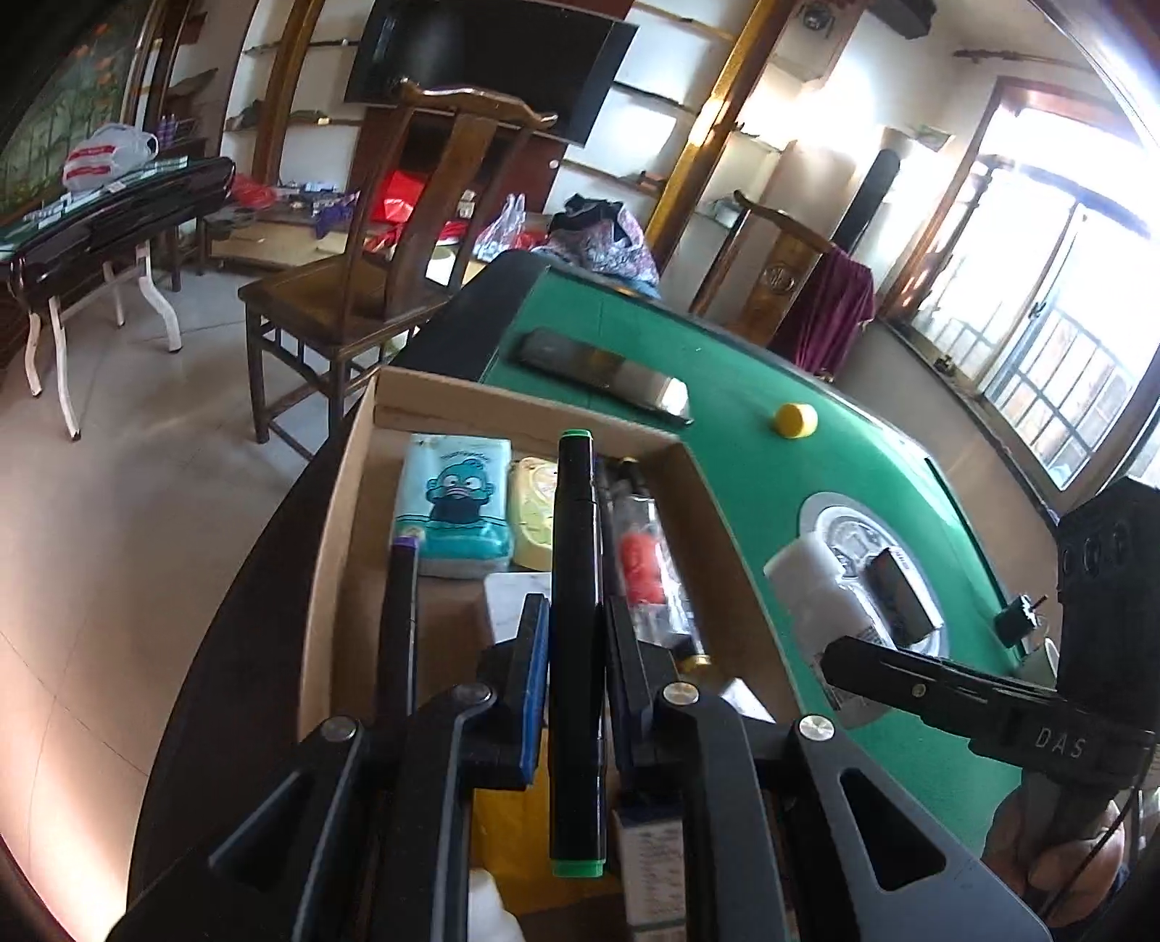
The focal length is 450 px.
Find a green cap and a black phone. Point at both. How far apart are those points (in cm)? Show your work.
Green cap: pixel (562, 868), depth ≈ 7.6 cm
Black phone: pixel (545, 351), depth ≈ 37.2 cm
Gap in the image plane ≈ 20.8 cm
Depth gap = 37.2 - 7.6 = 29.6 cm
Straight-line distance = √(gap in the image plane² + depth gap²) = √(20.8² + 29.6²) = 36.2 cm
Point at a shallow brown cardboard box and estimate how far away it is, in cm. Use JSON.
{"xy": [404, 400], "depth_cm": 22.7}
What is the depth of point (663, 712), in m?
0.076
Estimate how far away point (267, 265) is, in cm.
157.6
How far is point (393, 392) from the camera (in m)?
0.222
